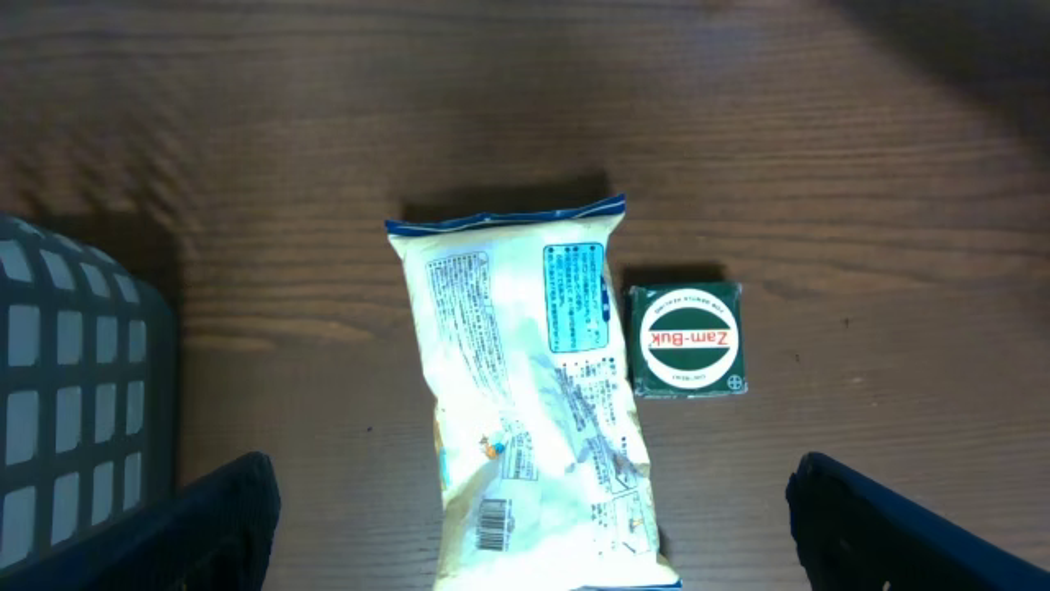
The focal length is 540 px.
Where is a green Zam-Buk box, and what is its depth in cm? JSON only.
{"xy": [686, 337], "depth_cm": 29.7}
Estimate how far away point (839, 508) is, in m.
0.078
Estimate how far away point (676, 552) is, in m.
0.308
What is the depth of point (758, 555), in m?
0.308
